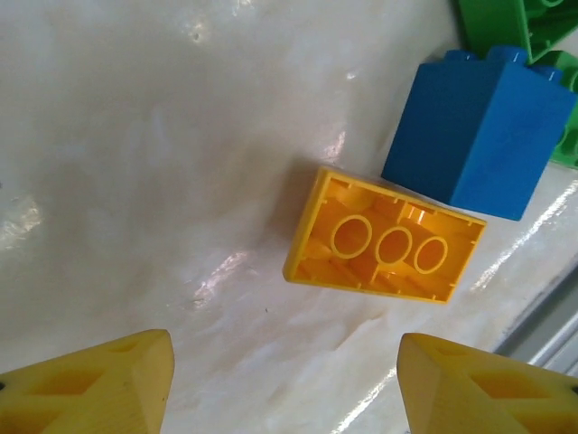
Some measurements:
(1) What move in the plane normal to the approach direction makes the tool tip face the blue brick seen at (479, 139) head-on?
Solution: Right: 4.9cm; up: 5.1cm
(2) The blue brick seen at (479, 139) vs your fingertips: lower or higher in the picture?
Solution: Higher
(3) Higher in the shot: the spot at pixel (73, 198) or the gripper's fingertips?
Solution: The spot at pixel (73, 198)
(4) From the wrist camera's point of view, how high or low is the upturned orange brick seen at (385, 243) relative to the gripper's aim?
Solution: Up: 1.6cm
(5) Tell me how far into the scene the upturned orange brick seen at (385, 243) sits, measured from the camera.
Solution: About 11.2cm
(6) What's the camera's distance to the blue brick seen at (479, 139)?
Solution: About 9.1cm
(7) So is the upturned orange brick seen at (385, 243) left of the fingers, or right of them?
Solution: Right
